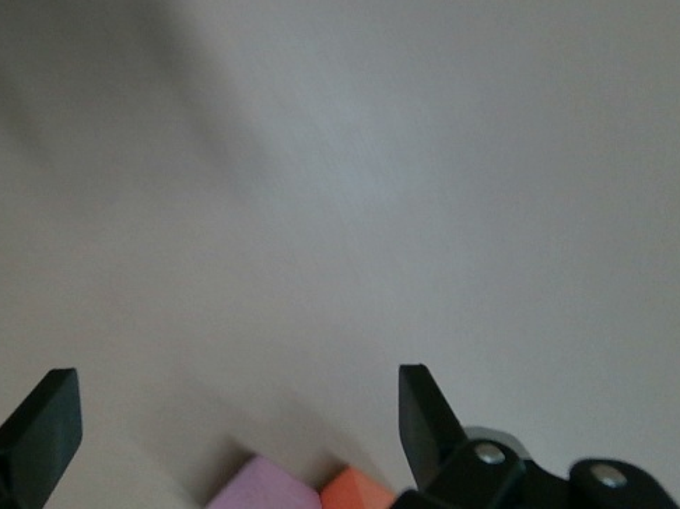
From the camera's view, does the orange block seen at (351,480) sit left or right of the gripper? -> right
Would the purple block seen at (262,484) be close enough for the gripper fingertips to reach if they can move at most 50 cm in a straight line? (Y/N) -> Y
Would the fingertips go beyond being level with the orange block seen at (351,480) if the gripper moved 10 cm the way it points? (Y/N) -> N
